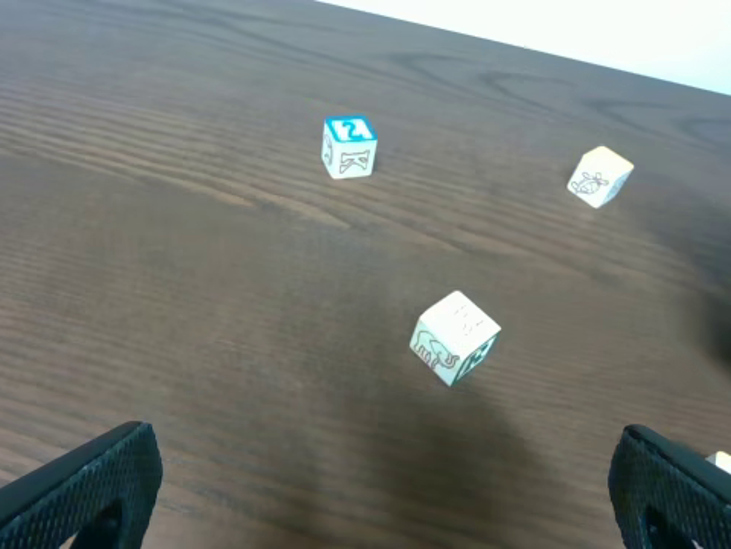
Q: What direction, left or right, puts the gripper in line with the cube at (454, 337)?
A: right
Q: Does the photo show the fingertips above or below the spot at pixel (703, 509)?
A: Above
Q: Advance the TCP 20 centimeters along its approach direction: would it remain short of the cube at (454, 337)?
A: No
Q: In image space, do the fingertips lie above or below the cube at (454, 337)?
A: Below
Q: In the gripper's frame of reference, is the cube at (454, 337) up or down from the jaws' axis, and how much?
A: Down: 5.7 centimeters
